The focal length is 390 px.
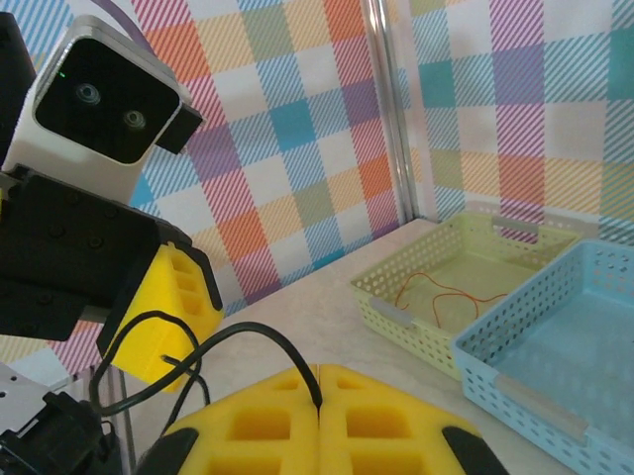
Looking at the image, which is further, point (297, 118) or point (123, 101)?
point (297, 118)

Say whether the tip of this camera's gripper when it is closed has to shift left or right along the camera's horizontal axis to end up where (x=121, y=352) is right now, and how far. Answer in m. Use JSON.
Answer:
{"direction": "left", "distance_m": 0.081}

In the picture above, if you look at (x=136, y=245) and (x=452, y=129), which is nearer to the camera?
(x=136, y=245)

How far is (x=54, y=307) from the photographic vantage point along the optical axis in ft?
0.550

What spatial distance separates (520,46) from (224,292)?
0.688 meters

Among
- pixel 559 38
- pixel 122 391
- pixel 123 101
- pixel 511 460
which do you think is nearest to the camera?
pixel 123 101

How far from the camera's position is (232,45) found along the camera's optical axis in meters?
0.694

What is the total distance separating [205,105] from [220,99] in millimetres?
30

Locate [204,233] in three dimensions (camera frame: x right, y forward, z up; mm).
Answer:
(-209, 757, 11)

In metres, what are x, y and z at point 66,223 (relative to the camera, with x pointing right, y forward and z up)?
(-0.102, 0.160, 0.007)

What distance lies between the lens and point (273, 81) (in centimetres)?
74.8

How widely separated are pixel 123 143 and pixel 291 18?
2.259 feet

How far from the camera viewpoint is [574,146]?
0.593m

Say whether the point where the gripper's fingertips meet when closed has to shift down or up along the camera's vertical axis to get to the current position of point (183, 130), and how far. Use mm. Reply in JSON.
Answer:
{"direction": "up", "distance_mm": 84}

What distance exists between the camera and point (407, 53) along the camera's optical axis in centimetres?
80.5

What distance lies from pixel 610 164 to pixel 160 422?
0.746 meters

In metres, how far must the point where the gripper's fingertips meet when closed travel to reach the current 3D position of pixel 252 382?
0.523

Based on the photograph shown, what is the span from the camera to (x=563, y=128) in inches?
23.48

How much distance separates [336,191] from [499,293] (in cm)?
41.4

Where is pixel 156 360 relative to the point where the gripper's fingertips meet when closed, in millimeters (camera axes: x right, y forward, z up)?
(-59, 50, -10)

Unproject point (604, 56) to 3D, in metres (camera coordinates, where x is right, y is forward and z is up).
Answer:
(0.390, 0.515, 0.243)

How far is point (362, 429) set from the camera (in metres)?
0.072

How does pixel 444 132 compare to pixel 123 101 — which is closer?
pixel 123 101

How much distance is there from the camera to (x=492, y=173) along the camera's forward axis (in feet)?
2.436

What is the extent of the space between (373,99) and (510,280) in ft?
1.599

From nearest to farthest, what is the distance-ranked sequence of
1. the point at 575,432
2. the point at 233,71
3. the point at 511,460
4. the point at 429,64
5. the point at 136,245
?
the point at 136,245 < the point at 575,432 < the point at 511,460 < the point at 233,71 < the point at 429,64

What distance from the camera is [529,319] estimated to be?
502mm
